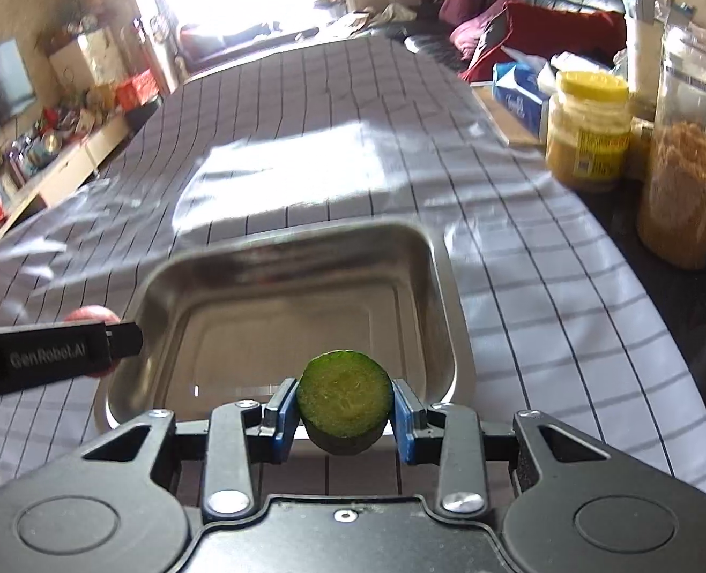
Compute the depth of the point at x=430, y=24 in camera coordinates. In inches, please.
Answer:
It's 108.3 in away.
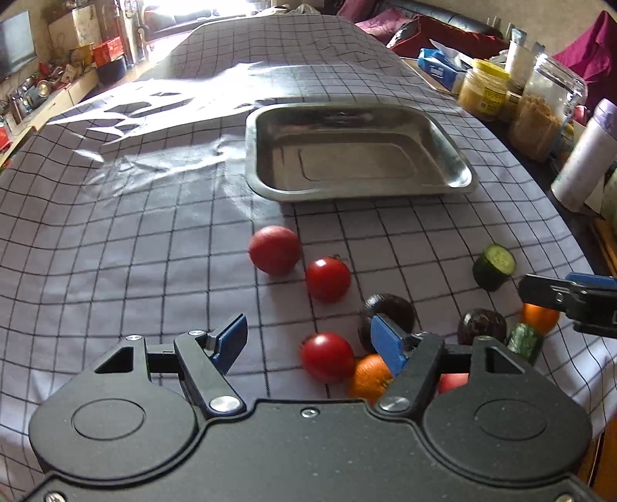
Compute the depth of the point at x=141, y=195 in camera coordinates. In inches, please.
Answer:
It's 11.2 in away.
